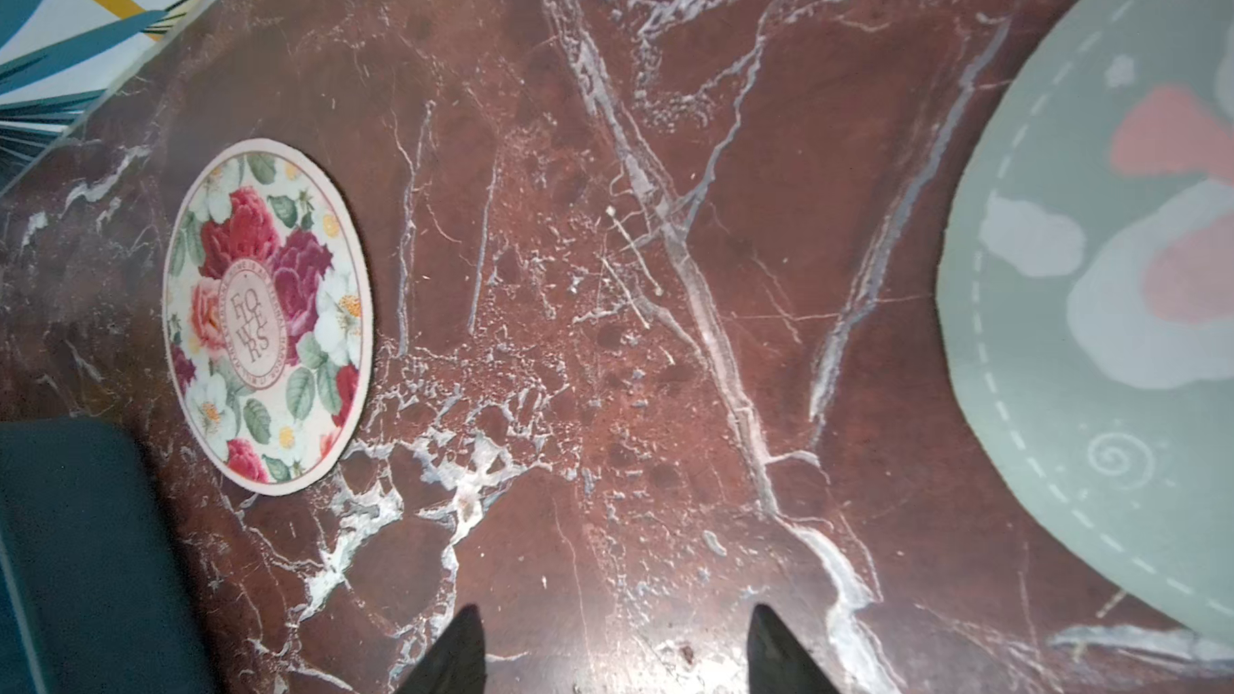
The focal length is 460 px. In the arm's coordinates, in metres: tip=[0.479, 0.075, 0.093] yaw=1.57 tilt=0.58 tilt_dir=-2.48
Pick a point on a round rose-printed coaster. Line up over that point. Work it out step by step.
Round rose-printed coaster: pixel (267, 313)
Where the gripper would land: (693, 514)
Error right in the image ≈ -0.232 m
Error up in the image ≈ 0.074 m
Image right, in the arm's axes = (cos(yaw), sin(yaw)) = (cos(1.57), sin(1.57)) = (0.001, 1.000)
Image up, in the arm's axes = (-sin(yaw), cos(yaw)) = (-1.000, 0.001)
Move = error right × image right + error up × image up = -0.232 × (0.001, 1.000) + 0.074 × (-1.000, 0.001) = (-0.074, -0.232) m
New position = tip + move = (0.479, 0.075) + (-0.074, -0.232) = (0.405, -0.157) m
Length of the move = √((-0.074)² + (-0.232)²) = 0.244 m
Lined up to begin with (within 0.02 m)? 0.244 ≥ 0.02, so no
